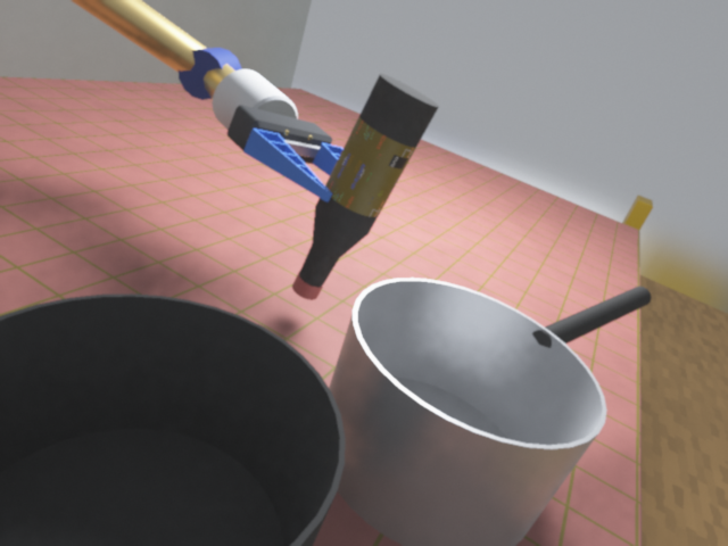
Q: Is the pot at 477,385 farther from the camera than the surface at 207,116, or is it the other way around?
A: surface at 207,116
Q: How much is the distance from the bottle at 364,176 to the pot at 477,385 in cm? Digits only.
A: 23.0
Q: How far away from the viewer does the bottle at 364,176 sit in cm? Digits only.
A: 47.7
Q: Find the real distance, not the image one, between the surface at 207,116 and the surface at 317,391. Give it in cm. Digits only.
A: 101.3
